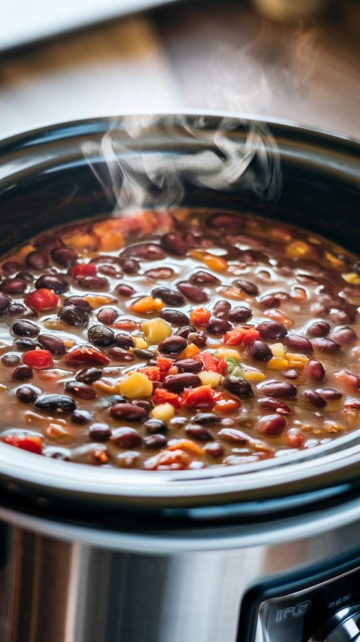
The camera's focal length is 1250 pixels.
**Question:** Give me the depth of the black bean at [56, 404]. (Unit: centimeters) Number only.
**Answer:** 40.1

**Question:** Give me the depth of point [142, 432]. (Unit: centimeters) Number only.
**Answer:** 39.4

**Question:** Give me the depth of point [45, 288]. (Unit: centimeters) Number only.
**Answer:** 46.6

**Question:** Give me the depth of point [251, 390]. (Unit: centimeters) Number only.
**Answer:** 41.7

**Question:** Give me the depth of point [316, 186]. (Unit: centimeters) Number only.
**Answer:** 50.4

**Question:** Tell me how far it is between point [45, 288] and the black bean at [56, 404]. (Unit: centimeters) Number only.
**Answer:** 7.7

